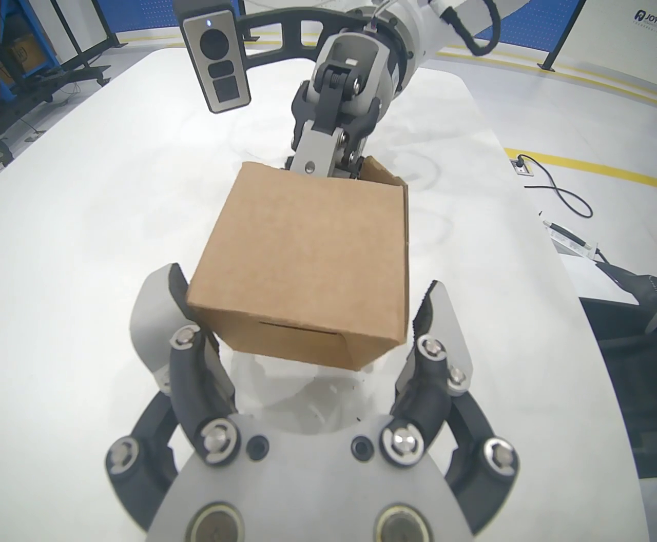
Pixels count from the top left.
| nearer item, the spot at (574,364) vs the spot at (265,129) | spot at (574,364) |
| spatial distance the spot at (265,129) to the spot at (416,144) (mm) | 186 |
| far object the spot at (554,284) vs the spot at (416,144) | spot at (416,144) |
| the spot at (514,430) observed depth (mm) | 137 |
